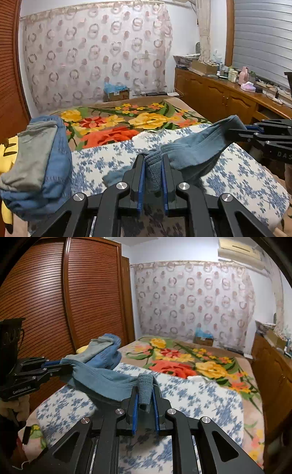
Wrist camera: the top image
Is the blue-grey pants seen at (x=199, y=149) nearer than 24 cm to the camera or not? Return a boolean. True
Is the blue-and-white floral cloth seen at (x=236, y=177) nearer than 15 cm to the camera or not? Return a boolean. False
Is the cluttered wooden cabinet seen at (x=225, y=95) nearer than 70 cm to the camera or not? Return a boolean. False
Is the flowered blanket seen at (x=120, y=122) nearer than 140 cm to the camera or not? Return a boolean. True
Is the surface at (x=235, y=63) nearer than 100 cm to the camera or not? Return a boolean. False
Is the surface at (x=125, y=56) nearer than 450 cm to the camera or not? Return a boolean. True
